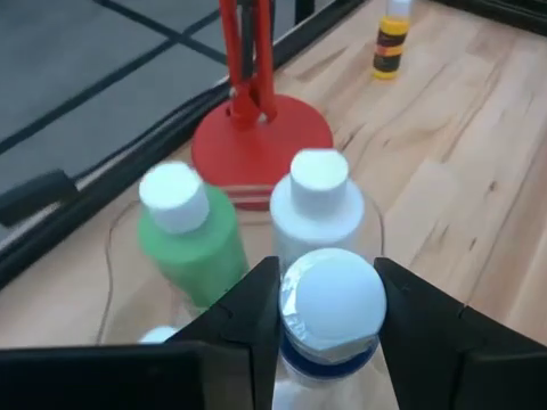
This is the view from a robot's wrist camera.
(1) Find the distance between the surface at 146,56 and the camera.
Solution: about 2035 millimeters
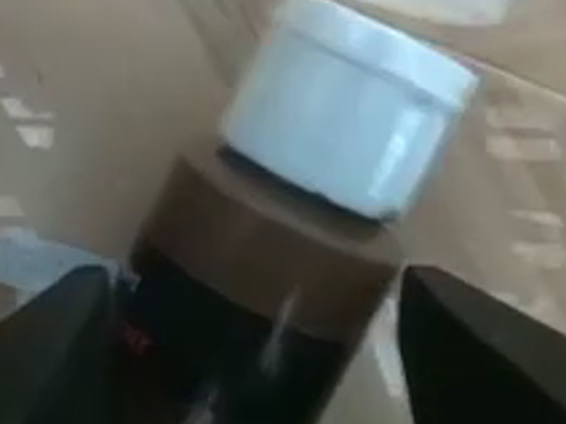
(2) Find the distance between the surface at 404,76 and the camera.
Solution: about 100 millimeters
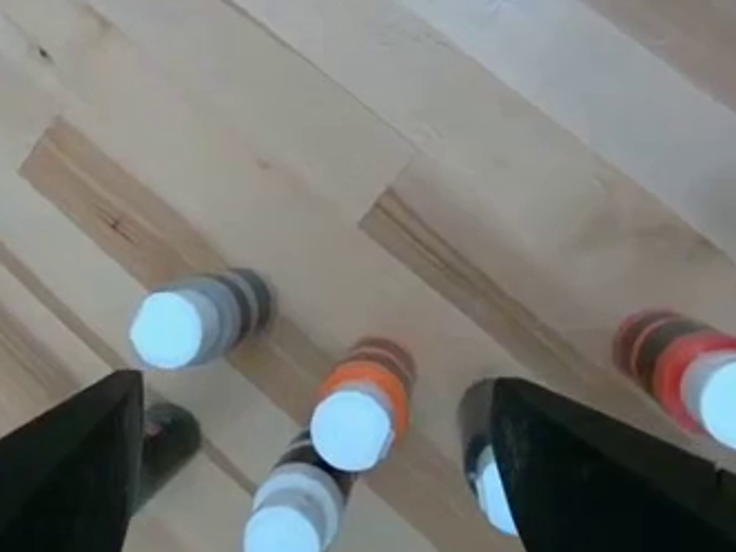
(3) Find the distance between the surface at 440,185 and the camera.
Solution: about 327 millimeters
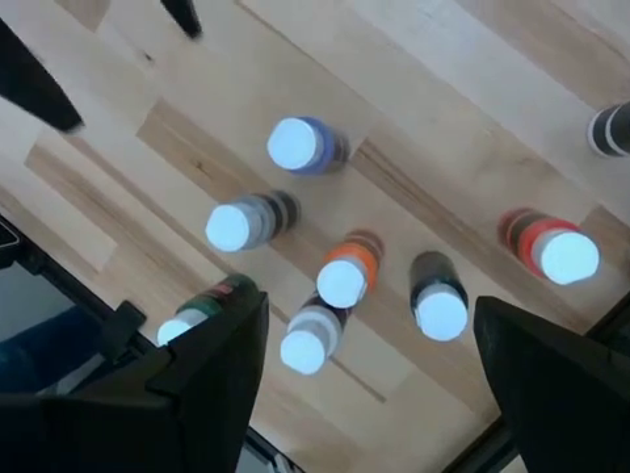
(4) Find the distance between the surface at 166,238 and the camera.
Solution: about 363 millimeters
